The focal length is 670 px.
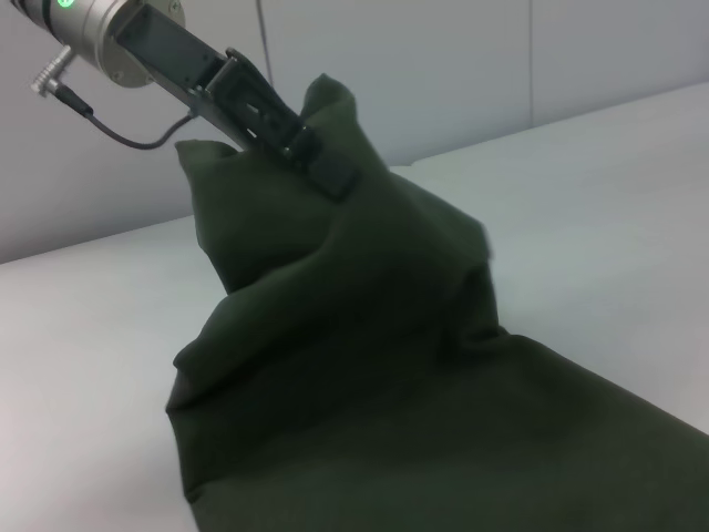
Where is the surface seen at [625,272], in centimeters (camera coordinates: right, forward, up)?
(19.7, 50.3, -0.3)

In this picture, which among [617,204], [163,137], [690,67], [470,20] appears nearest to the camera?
[617,204]

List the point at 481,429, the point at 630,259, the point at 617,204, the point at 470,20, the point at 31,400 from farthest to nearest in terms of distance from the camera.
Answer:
the point at 470,20 > the point at 617,204 > the point at 630,259 > the point at 31,400 > the point at 481,429

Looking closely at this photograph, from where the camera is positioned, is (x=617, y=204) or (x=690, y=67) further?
(x=690, y=67)

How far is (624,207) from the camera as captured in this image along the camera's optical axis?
2.065 ft

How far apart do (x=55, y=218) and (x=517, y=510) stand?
2.075 ft

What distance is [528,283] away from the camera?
50.7 centimetres

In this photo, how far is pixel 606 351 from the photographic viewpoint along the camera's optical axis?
406 millimetres

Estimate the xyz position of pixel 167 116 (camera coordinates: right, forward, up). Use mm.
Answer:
(-218, 762, 171)

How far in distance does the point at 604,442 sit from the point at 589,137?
63.0cm

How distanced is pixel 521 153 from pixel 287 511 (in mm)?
644

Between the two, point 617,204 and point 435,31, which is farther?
point 435,31

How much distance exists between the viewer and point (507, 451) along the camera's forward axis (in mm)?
336

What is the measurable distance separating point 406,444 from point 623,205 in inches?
15.29

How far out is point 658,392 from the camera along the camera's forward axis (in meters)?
0.36

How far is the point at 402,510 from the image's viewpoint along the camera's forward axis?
307 millimetres

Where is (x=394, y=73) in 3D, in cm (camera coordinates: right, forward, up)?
(4.4, 85.6, 24.8)

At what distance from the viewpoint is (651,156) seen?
2.511ft

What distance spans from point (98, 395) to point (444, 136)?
614 mm

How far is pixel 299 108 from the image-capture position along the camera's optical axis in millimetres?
821

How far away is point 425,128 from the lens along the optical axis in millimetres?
903

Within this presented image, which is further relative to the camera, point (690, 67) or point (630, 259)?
point (690, 67)
